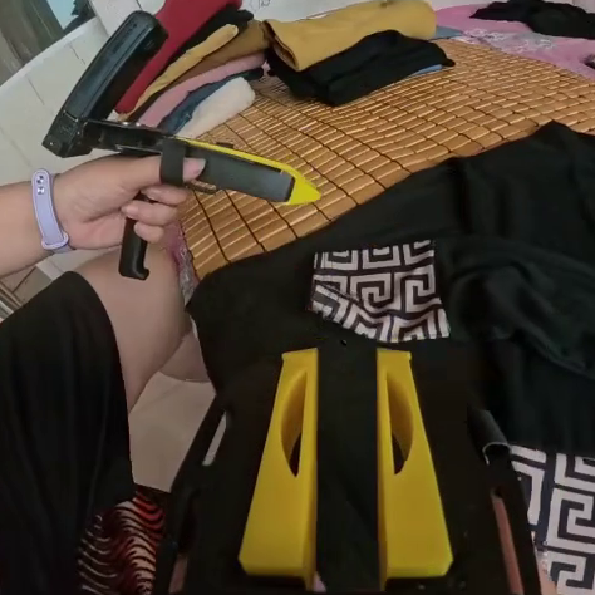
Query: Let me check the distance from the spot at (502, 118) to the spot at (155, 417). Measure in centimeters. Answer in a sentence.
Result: The spot at (155, 417) lies at a distance from the spot at (502, 118) of about 112.6 centimeters.
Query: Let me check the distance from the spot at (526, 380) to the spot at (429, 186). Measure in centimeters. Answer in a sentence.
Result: The spot at (429, 186) lies at a distance from the spot at (526, 380) of about 23.7 centimeters.
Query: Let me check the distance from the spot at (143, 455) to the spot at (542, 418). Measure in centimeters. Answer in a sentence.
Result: The spot at (542, 418) lies at a distance from the spot at (143, 455) of about 105.4 centimeters.
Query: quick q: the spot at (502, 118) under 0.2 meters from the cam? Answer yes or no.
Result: No.
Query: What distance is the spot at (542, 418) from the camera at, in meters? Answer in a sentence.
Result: In this image, the depth of the spot at (542, 418) is roughly 0.186 meters.
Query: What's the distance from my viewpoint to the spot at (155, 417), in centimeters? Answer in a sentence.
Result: Relative to the camera, the spot at (155, 417) sits at a depth of 100.6 centimeters.
